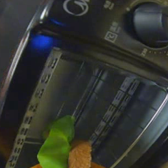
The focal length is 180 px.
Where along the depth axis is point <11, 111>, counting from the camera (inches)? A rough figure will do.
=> 4 in.
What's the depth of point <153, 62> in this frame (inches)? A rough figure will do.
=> 5 in.
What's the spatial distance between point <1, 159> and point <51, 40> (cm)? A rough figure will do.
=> 11 cm.
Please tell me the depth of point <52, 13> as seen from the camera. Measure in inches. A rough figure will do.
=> 4 in.
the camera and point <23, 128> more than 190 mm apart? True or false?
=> False.
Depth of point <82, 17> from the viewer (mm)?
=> 95 mm.
